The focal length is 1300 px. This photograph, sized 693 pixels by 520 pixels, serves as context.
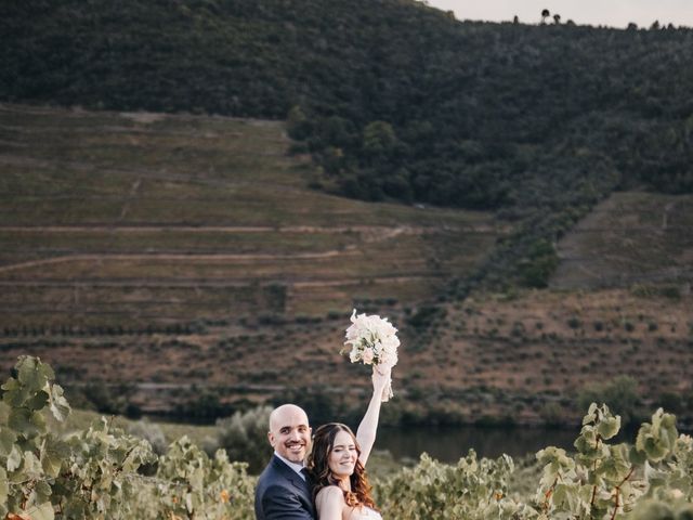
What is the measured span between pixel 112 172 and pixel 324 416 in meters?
22.9

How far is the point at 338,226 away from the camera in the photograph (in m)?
59.6

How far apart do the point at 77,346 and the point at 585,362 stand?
64.1 ft

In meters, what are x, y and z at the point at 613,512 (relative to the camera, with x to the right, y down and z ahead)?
(1.20, 1.14, 5.82)

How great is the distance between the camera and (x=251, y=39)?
79188 mm

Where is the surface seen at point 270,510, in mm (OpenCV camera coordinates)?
(-301, 988, 5105)

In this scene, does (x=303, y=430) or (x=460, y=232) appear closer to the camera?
(x=303, y=430)

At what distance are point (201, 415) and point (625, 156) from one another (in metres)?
27.1

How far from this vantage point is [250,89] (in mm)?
73125

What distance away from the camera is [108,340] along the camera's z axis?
5119cm

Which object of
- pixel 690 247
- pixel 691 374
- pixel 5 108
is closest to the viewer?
pixel 691 374

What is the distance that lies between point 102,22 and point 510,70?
81.1ft

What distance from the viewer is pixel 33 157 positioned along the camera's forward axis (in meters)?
64.4

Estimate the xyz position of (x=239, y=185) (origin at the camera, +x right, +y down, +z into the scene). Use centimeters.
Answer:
(-517, -359, 6275)

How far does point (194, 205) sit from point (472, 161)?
18370 millimetres

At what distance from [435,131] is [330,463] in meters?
69.8

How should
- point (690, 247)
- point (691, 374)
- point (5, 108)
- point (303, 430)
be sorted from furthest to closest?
point (5, 108) → point (690, 247) → point (691, 374) → point (303, 430)

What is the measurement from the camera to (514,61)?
259 feet

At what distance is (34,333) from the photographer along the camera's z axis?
51.3 meters

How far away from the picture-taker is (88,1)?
79250 millimetres

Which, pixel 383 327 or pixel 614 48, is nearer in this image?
pixel 383 327

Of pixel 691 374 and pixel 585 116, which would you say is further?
pixel 585 116

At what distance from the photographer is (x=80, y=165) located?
64.2m
